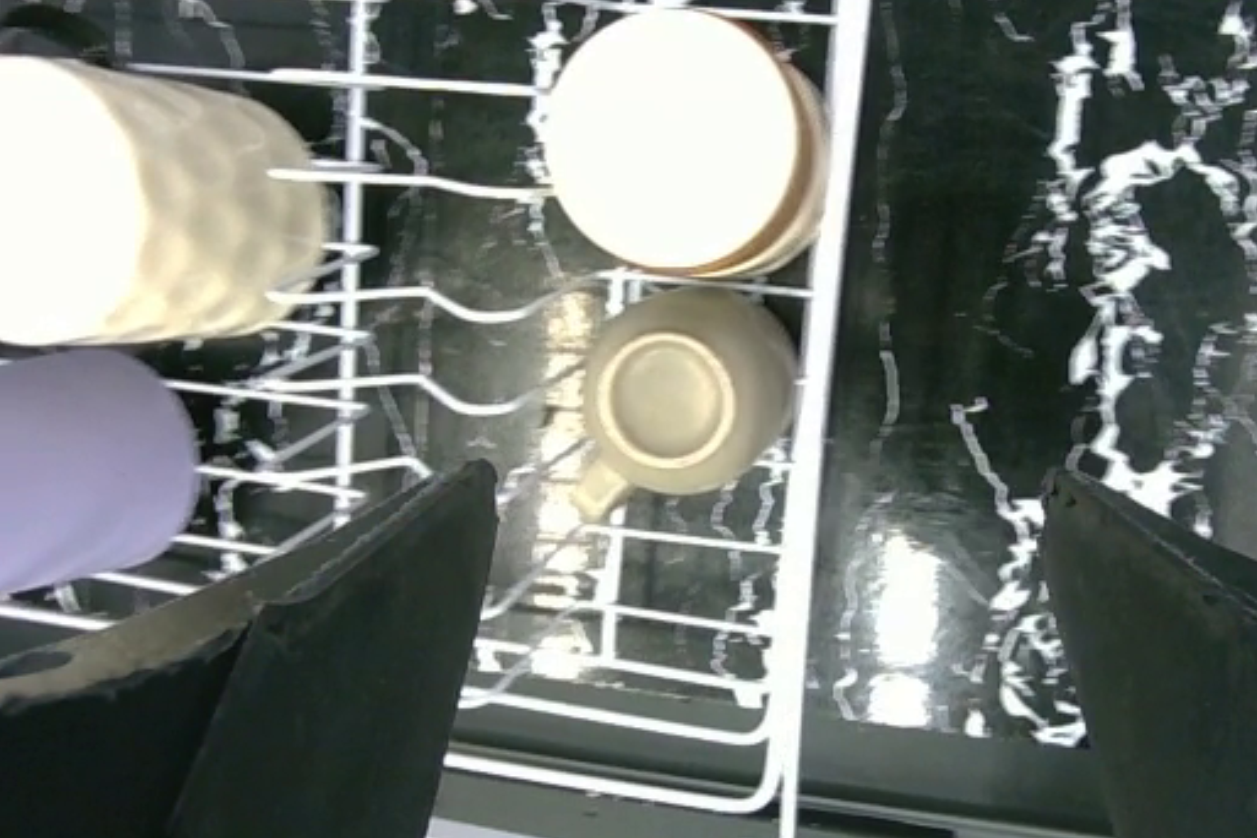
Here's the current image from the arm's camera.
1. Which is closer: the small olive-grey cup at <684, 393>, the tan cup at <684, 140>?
Going with the tan cup.
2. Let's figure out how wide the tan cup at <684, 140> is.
My estimate is 7.3cm.
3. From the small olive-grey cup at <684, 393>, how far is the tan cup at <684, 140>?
Roughly 7.4cm in a straight line.
